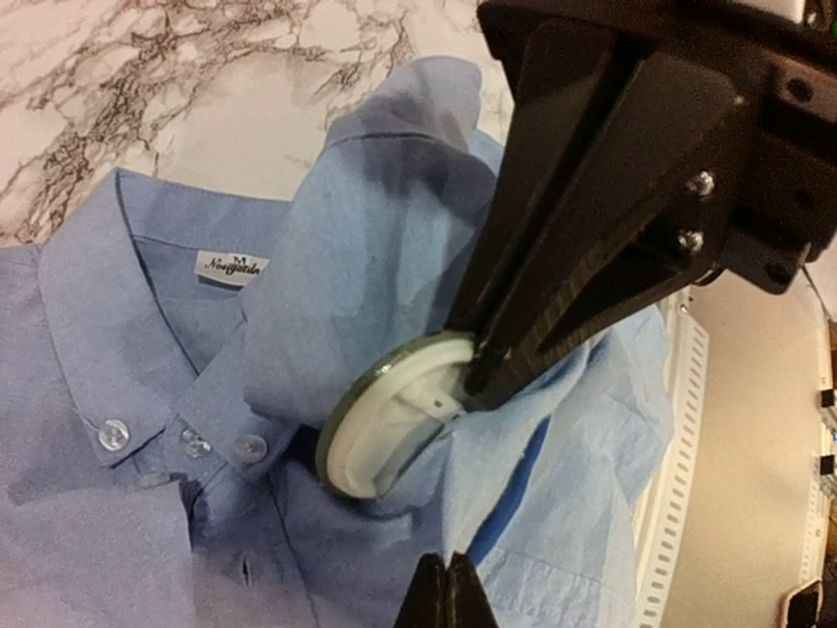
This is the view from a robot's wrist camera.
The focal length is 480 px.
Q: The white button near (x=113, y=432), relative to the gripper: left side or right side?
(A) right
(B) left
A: B
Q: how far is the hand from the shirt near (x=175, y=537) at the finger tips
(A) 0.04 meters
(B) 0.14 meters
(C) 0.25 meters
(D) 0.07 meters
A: D
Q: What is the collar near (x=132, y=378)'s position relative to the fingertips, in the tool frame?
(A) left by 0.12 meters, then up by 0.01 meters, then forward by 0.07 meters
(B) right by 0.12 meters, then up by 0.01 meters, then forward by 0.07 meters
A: A
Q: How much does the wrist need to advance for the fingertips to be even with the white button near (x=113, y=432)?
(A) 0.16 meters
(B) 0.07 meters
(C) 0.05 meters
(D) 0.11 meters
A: C
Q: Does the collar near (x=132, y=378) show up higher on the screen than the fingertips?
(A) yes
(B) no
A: A
